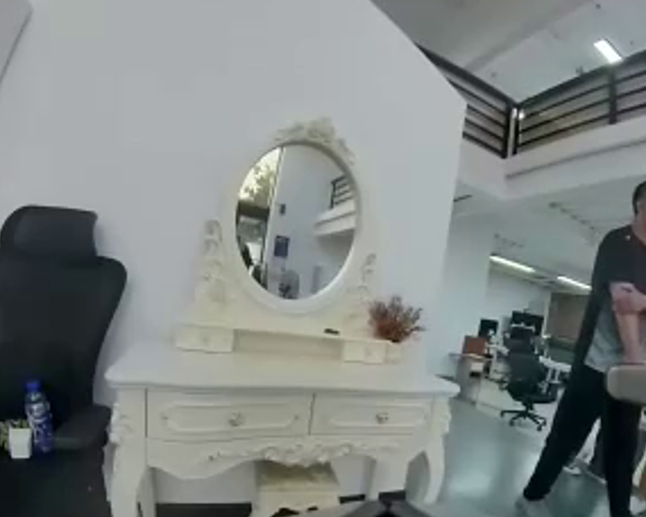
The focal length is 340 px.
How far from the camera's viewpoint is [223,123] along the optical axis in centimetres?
120.9

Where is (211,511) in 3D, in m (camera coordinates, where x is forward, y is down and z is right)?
(1.090, 0.948, -0.470)

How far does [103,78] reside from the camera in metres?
1.10

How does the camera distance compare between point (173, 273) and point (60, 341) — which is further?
point (173, 273)

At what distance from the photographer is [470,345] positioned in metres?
4.44

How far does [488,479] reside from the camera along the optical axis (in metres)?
1.76

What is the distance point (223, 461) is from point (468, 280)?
443.0cm

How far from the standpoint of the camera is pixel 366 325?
130.1 centimetres

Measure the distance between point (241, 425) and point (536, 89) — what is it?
432.0cm

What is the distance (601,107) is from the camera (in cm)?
256.3

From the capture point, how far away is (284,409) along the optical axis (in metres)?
0.79

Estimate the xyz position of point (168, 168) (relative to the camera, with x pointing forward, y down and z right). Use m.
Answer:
(1.155, -0.312, -0.521)

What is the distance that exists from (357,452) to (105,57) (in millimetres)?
1559

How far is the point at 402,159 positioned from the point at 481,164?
240.7cm

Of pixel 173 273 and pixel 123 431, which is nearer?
pixel 123 431

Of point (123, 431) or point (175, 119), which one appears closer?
point (123, 431)

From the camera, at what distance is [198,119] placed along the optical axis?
118.6cm
